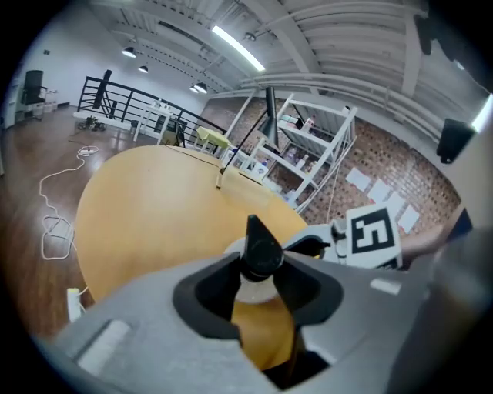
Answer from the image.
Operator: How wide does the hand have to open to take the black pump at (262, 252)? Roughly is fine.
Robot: My estimate is 3 cm.
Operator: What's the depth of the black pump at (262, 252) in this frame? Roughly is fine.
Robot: Estimated at 9 cm.
